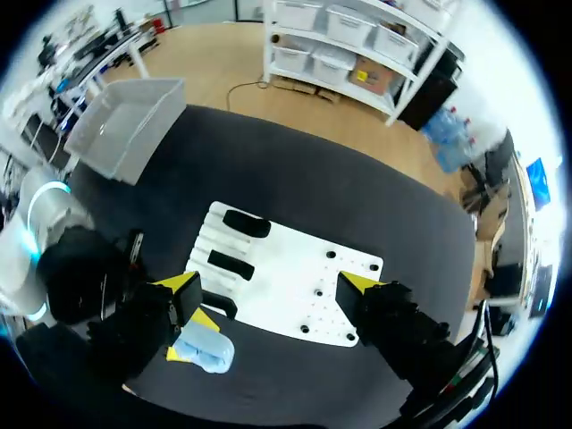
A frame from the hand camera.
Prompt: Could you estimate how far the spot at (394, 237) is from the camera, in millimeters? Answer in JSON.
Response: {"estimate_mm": 287}

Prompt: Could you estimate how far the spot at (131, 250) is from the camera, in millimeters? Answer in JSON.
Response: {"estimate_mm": 127}

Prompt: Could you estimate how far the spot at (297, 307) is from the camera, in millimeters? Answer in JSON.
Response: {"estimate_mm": 247}

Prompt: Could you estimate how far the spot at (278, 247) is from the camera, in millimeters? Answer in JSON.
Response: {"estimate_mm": 273}

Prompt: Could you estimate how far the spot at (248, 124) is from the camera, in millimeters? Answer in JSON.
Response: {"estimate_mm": 346}

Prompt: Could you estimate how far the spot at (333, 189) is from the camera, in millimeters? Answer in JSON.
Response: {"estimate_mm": 309}

